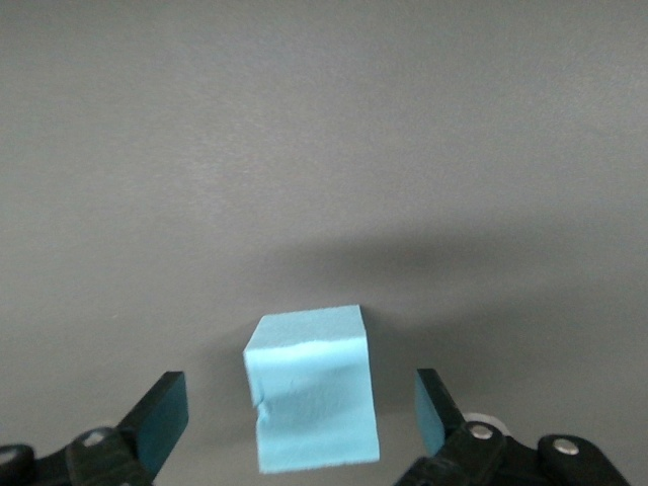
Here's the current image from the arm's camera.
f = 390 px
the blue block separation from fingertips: 0.4 inches
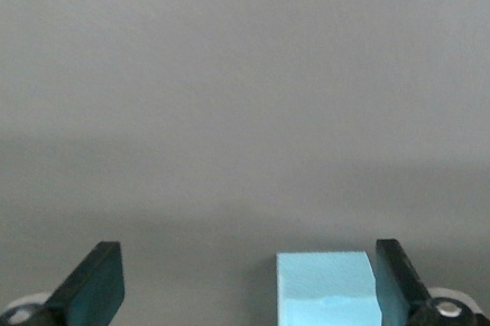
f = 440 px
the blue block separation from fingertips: 4.3 inches
